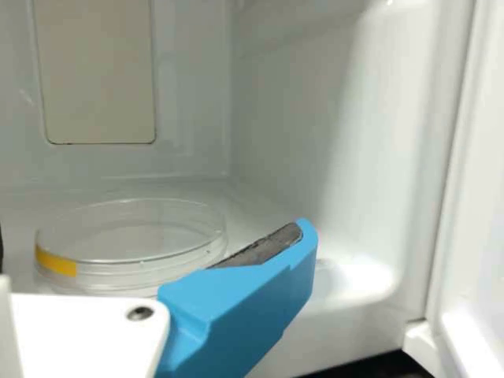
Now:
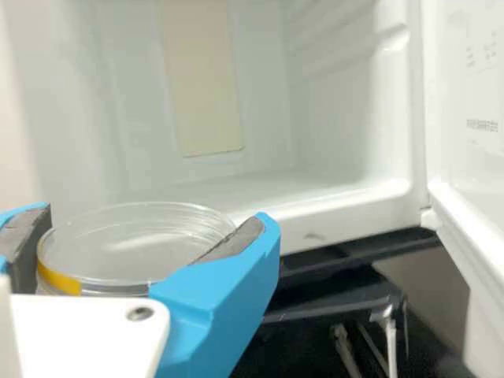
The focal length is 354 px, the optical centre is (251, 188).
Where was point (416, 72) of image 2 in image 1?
[453, 48]
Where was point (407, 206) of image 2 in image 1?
[385, 318]
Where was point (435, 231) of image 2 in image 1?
[427, 366]
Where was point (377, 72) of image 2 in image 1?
[366, 32]
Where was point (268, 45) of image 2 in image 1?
out of view
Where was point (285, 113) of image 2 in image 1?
[216, 75]
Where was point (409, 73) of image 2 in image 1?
[437, 47]
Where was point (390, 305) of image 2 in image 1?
out of view
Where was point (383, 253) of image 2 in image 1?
out of view
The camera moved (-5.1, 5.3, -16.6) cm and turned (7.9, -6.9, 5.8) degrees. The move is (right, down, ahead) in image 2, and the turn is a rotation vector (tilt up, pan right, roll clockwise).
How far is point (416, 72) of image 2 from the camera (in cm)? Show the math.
Same point in image 1: (453, 48)
Lens distortion: small
With the camera's turn undone = (453, 48) rotated by (-7.9, 6.9, -5.8) degrees = (488, 72)
Shift in x = 488 − 416 = 72 px
Pixels from centre = 488 − 251 = 237 px
Depth = (focal length × move right − pixels from centre × move ahead) ÷ shift = (354 × (-5.1) − 237 × (-16.6)) ÷ 72 = (-1805.4 − (-3934.2)) ÷ 72 = 2128.8 ÷ 72 = 29.6 cm
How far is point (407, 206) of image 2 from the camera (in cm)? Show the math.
Same point in image 1: (385, 318)
Lens distortion: small
With the camera's turn undone = (385, 318) rotated by (-7.9, 6.9, -5.8) degrees = (464, 368)
Shift in y = 368 − 206 = 162 px
Pixels from centre = 368 − 188 = 180 px
Depth = (focal length × move down − pixels from centre × move ahead) ÷ shift = (354 × 5.3 − 180 × (-16.6)) ÷ 162 = (1876.2 − (-2988)) ÷ 162 = 4864.2 ÷ 162 = 30.0 cm
